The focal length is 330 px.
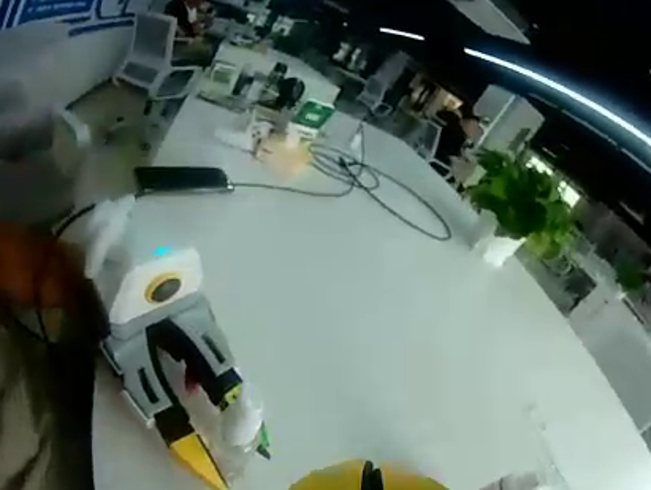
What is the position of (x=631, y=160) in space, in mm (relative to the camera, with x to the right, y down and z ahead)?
(4098, -1452, 3167)

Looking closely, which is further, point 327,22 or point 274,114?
point 327,22

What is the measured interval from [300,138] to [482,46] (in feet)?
14.98

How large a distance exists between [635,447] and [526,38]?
3925mm

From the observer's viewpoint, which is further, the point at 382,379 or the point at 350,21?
the point at 350,21

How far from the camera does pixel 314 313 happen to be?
16.43 inches

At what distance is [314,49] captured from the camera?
486.3cm

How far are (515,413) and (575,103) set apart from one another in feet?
15.27

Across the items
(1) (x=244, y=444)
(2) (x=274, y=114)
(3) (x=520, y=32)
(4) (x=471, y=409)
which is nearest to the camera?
(1) (x=244, y=444)

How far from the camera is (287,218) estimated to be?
57.6 centimetres

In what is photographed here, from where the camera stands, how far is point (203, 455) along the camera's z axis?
175 millimetres

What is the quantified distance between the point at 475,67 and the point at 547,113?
4.230ft

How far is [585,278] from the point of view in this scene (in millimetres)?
2740

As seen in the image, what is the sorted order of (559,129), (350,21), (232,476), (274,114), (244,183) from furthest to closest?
(350,21), (559,129), (274,114), (244,183), (232,476)

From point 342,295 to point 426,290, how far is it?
0.20 metres

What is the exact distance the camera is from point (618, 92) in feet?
7.31

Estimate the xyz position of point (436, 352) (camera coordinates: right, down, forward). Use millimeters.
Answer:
(162, 157, 458)

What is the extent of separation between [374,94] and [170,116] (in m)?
3.65

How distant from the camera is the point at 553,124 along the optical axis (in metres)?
4.03

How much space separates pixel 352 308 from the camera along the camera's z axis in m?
0.46

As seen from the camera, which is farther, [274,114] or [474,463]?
[274,114]

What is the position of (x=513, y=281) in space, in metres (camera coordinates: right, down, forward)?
(0.579, 0.098, 0.924)

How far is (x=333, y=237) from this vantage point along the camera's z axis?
0.60m
